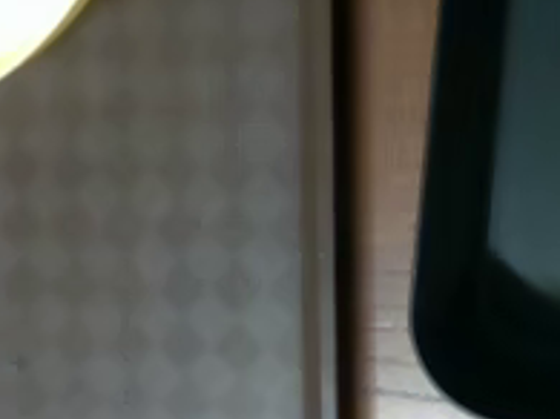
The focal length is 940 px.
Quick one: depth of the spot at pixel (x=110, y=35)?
About 0.288 meters.
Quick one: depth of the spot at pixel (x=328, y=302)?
About 0.263 meters.
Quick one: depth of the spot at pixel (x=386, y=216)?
About 0.262 meters.
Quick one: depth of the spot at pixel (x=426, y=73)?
About 0.255 meters.
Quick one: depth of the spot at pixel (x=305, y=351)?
About 0.272 meters.
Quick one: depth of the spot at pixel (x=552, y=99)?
About 0.240 meters.
